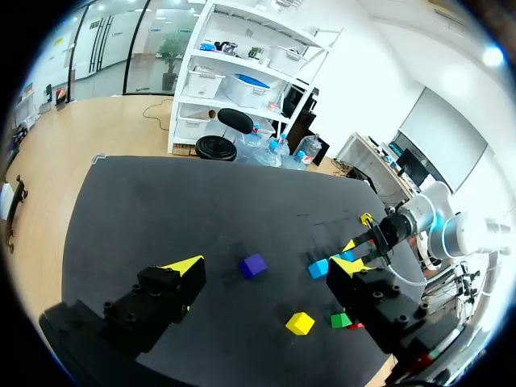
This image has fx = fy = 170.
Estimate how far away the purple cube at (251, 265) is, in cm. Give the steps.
Physical size ≈ 3.9 cm
Endpoints: (242, 271), (263, 259)
Size in the image = √((263 - 242)² + (271 - 259)²) = 24 px
Depth = focal length · physical size / size in the image = 170 · 3.9 / 24 = 27.6 cm
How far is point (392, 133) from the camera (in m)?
2.628
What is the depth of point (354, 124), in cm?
245.7
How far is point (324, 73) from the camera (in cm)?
174.6
